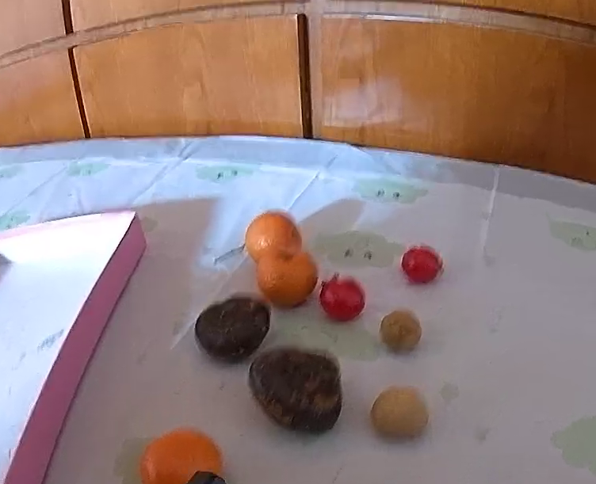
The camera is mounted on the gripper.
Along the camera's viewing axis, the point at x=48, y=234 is 40 cm out.
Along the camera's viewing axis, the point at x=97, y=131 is 70 cm out.
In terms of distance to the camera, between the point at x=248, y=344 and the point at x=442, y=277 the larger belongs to the point at x=442, y=277.
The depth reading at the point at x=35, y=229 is 41 cm.
